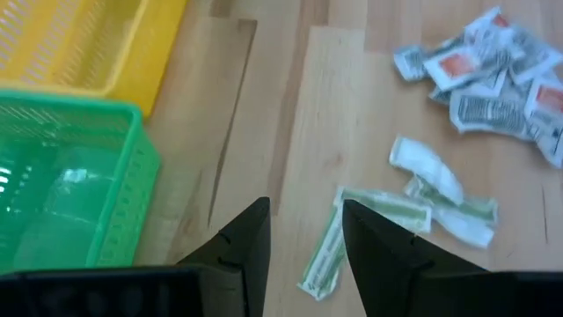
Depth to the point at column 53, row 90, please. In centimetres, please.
Roughly 15.6 cm.
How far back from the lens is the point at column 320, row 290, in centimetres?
Close to 17.0 cm.
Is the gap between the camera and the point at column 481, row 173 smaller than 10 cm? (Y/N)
N.
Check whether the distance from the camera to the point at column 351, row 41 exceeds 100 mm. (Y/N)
Y.
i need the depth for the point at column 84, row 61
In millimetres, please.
Maybe 228 mm.
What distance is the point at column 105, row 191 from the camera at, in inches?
7.7 in or so.
